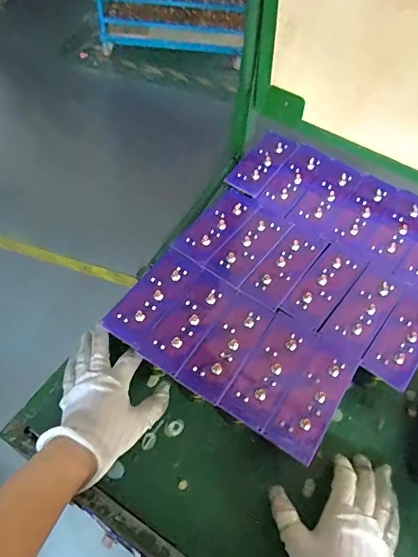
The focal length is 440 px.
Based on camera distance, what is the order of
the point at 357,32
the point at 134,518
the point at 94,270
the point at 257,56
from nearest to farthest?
the point at 134,518 < the point at 357,32 < the point at 257,56 < the point at 94,270

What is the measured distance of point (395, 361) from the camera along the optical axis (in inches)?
19.88

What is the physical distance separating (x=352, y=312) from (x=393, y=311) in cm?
5.2

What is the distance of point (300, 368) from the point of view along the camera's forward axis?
0.488 meters

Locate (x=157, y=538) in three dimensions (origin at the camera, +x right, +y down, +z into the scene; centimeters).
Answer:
(-5.0, 25.5, 42.8)

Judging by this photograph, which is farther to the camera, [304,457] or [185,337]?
[185,337]

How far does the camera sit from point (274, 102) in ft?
2.020

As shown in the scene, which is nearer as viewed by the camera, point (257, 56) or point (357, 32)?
point (357, 32)

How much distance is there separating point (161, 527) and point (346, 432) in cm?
22.9

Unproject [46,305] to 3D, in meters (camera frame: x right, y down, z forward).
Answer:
(-0.638, 0.106, 1.717)

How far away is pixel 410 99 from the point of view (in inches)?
20.07

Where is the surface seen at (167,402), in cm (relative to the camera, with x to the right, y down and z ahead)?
(-4.5, 13.6, 47.7)

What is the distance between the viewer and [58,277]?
1.741 meters

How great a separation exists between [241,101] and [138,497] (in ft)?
1.825

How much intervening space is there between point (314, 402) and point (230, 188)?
32.1 centimetres

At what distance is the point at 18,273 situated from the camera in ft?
5.648

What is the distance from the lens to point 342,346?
1.674ft

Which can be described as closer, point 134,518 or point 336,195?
point 134,518

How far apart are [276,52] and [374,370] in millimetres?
400

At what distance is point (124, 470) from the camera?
0.463 meters

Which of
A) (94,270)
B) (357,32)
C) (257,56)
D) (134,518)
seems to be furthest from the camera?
(94,270)

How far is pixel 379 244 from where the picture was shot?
0.594 meters

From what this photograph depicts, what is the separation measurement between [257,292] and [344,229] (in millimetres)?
165
